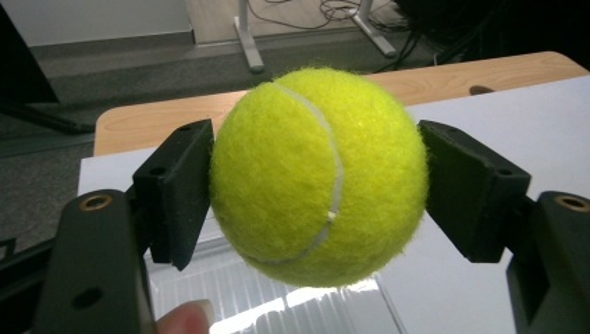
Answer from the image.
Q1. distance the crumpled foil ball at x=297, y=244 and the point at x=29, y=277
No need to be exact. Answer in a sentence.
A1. I don't see the crumpled foil ball anywhere in the frame.

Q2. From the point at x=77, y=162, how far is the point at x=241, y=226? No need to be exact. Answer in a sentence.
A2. In the real scene, the point at x=77, y=162 and the point at x=241, y=226 are separated by 50 inches, point to point.

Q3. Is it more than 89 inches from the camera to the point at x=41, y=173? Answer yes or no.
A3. No

